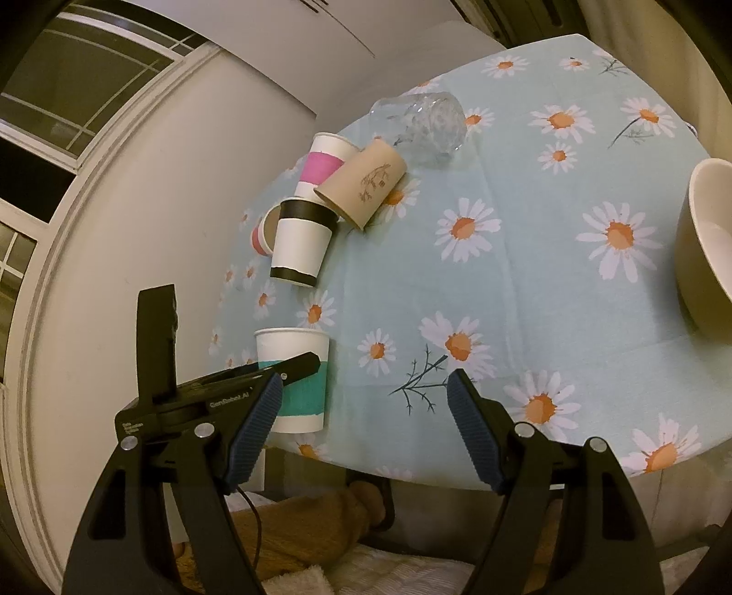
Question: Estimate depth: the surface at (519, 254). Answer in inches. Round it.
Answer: About 7 in from the camera.

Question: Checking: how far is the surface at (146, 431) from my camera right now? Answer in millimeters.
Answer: Roughly 127 mm.

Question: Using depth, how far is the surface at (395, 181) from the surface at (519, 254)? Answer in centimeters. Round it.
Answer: About 15 cm, straight-line.

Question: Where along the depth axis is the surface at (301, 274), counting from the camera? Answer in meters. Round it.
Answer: Close to 0.30 m.

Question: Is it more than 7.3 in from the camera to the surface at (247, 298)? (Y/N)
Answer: Y

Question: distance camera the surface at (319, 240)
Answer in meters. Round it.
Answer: That's 0.30 m.

